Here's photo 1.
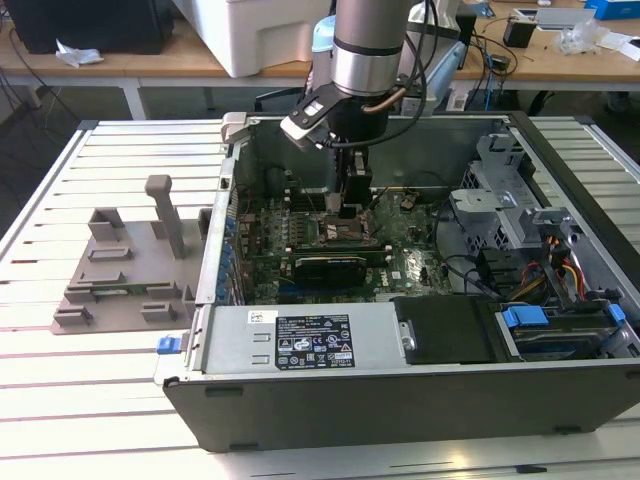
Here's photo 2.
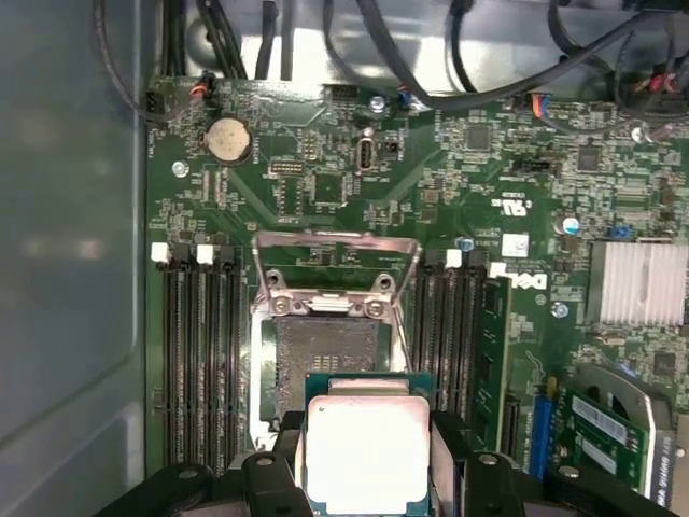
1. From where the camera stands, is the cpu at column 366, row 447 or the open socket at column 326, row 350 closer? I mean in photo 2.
cpu
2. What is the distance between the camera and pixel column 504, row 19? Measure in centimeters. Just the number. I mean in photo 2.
22.4
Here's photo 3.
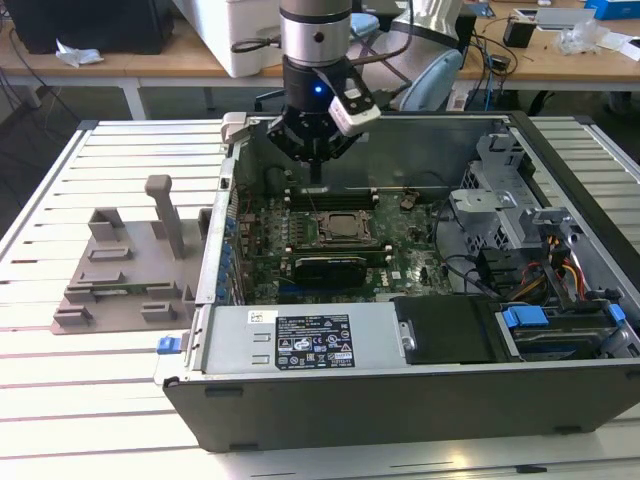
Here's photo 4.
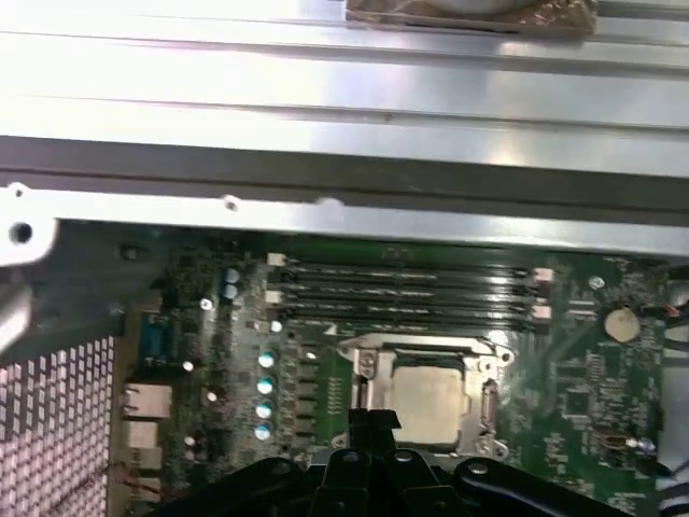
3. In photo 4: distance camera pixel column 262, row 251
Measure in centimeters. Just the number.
25.2
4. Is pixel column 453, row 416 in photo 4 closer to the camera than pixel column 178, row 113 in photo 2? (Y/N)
N.
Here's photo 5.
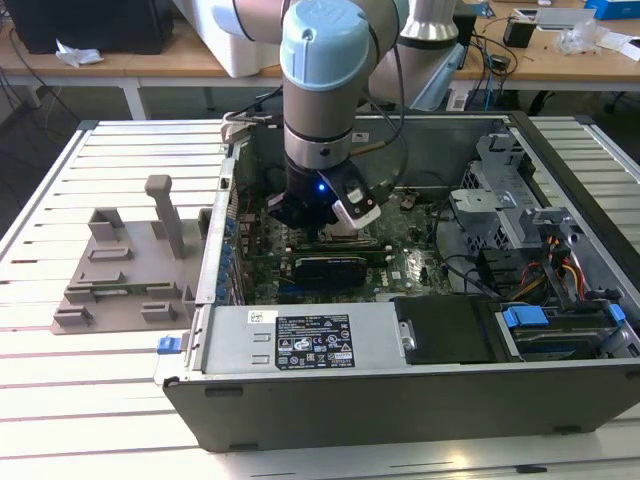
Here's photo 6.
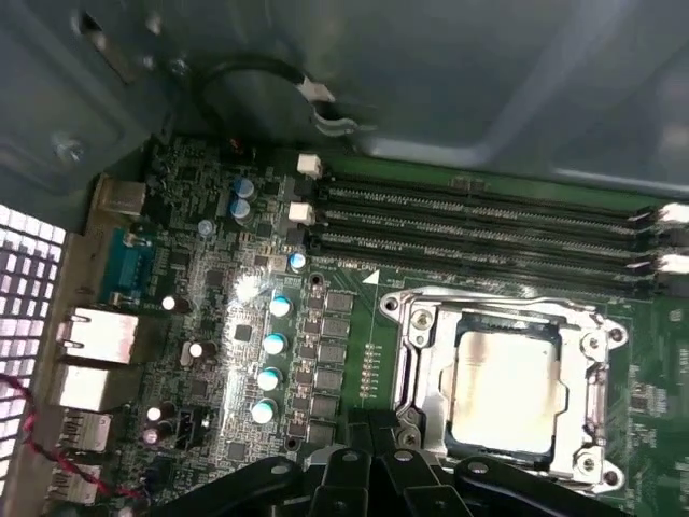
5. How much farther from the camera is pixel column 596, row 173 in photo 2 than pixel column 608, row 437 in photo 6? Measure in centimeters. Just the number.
4.9
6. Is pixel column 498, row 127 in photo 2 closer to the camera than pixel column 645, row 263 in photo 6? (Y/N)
N.
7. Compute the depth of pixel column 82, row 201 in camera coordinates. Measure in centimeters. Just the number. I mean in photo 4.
10.1
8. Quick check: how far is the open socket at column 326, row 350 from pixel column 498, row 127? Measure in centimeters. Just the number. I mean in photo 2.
14.3
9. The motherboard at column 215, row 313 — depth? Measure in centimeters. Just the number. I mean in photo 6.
17.9
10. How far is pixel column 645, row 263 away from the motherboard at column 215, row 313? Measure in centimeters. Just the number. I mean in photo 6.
17.9
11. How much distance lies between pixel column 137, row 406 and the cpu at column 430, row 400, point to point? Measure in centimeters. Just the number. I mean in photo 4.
15.9
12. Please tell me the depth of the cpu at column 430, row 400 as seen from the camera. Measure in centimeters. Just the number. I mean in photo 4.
24.5
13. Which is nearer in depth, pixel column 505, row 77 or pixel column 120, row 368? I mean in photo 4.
pixel column 120, row 368
